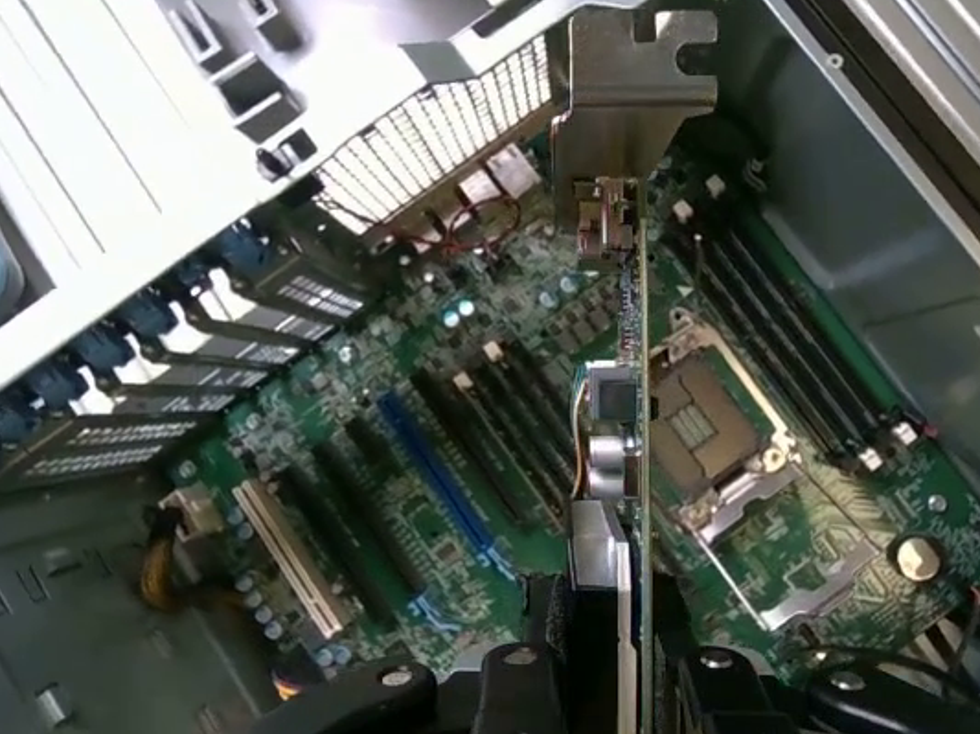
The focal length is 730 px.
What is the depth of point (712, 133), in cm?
35.0
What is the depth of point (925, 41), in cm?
39.4
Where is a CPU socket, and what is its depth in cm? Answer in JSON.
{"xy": [712, 420], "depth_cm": 35.6}
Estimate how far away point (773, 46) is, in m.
0.24
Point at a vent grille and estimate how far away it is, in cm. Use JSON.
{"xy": [440, 153], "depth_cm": 31.4}
